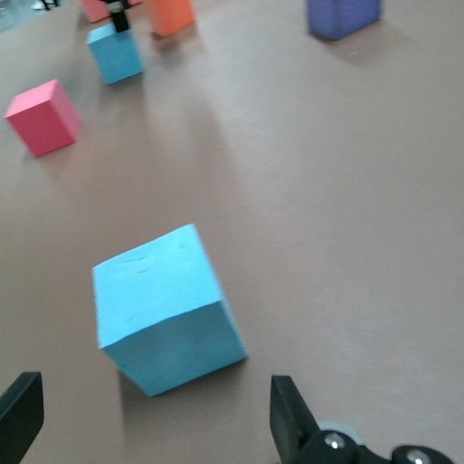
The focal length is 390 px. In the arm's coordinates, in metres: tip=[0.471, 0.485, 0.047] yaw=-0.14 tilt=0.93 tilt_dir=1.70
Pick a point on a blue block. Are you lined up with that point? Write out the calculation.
Blue block: pixel (168, 333)
Where the gripper would land, going straight down: (201, 426)
Gap right in the image ≈ 0.000 m
Gap up in the image ≈ 0.028 m
Image right, in the arm's axes = (cos(yaw), sin(yaw)) = (cos(-0.14), sin(-0.14)) = (0.990, -0.140)
Image up, in the arm's axes = (-sin(yaw), cos(yaw)) = (0.140, 0.990)
Move = gap right × image right + gap up × image up = 0.000 × (0.990, -0.140) + 0.028 × (0.140, 0.990) = (0.004, 0.028) m
Target = tip + move = (0.471, 0.485) + (0.004, 0.028) = (0.475, 0.513) m
Length of the move = √(0.004² + 0.028²) = 0.028 m
Lined up (within 0.02 m)? 0.028 ≥ 0.02, so no
